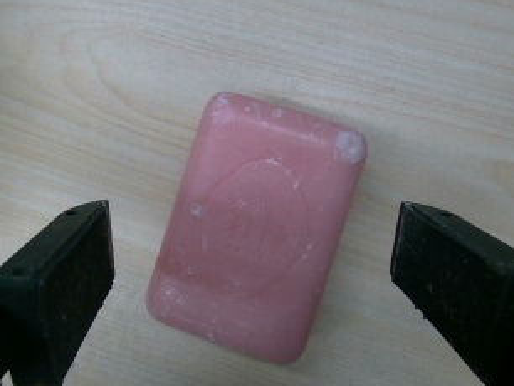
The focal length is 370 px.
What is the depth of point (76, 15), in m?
0.145
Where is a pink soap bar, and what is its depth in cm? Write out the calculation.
Position in the image: (256, 225)
Endpoints: (218, 342), (292, 109)
Size in pixels = √((292 - 218)² + (342 - 109)²) = 244 px
Actual size ≈ 7.5 cm
Depth = focal length · actual size / size in pixels = 370 · 7.5 / 244 = 11.4 cm
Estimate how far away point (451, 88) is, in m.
0.132
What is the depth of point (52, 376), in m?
0.067
